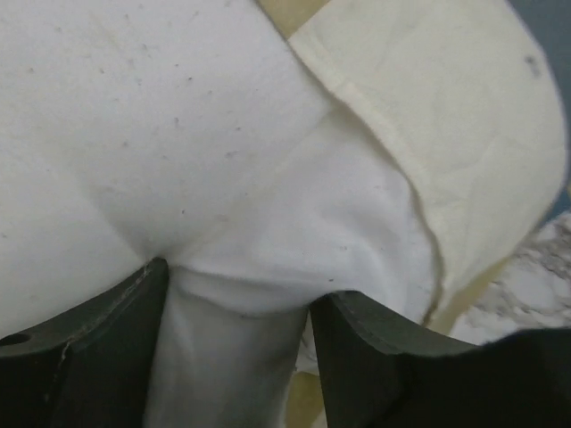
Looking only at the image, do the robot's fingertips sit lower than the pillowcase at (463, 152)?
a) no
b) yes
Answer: b
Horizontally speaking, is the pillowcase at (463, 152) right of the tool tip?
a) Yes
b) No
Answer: a
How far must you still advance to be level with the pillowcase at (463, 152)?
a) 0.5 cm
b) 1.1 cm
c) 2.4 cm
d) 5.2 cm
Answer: c
